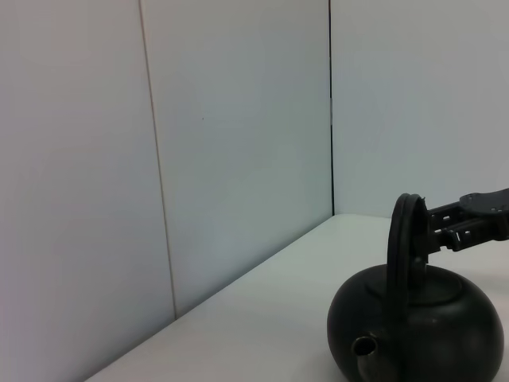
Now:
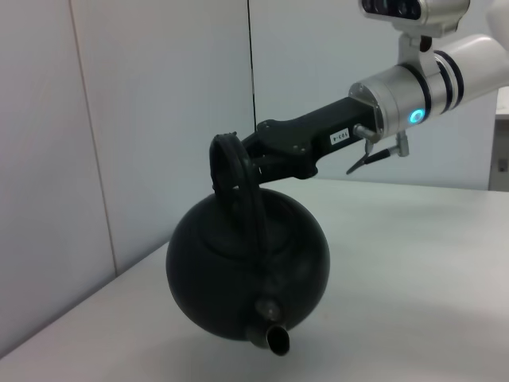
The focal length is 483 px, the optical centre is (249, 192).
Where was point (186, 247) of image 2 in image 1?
moved
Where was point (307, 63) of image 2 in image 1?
[393, 91]
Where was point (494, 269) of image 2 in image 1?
out of view
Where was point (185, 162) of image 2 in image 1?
[255, 196]
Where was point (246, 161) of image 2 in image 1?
moved
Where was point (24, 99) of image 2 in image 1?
[87, 123]
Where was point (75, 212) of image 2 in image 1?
[135, 245]
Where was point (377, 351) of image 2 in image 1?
out of view
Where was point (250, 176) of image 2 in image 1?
moved
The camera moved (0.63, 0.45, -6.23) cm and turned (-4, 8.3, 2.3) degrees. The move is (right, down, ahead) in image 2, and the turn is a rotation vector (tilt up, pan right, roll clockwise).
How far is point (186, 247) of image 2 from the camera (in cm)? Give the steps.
In image 1: it moved, so can't triangulate
Depth by eye ≈ 36.4 cm
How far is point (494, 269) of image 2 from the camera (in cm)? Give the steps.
In image 1: out of view, so can't triangulate
Depth by eye ≈ 54.4 cm
